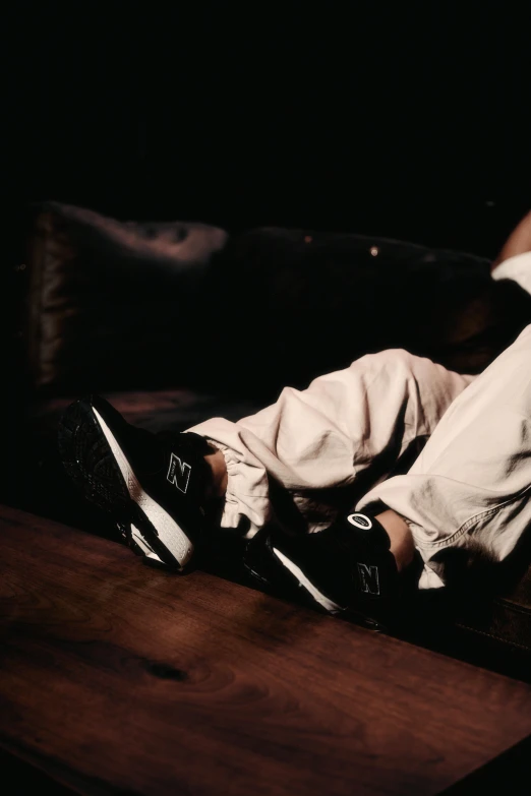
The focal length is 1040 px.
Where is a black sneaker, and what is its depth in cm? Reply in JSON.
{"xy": [139, 479], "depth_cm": 136.8}
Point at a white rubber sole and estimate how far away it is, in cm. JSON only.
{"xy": [150, 506], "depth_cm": 136.9}
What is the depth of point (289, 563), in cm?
128.1
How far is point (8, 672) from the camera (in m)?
1.128
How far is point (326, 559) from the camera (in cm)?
128.5
